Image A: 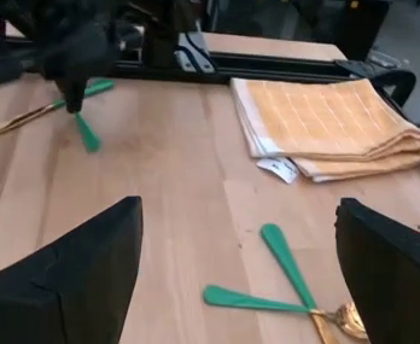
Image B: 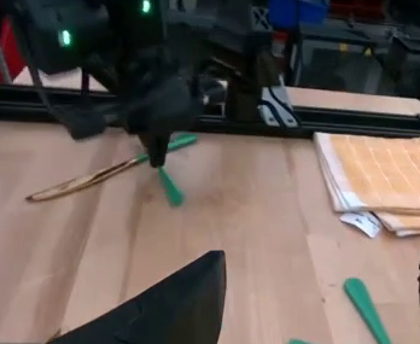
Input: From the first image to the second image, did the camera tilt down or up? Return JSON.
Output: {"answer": "up"}
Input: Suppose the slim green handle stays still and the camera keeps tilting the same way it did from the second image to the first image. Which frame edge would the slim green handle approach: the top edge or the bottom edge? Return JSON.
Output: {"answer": "the top edge"}
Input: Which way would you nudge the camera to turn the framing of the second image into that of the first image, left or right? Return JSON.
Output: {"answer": "right"}
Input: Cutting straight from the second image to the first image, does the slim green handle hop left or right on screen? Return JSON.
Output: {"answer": "left"}
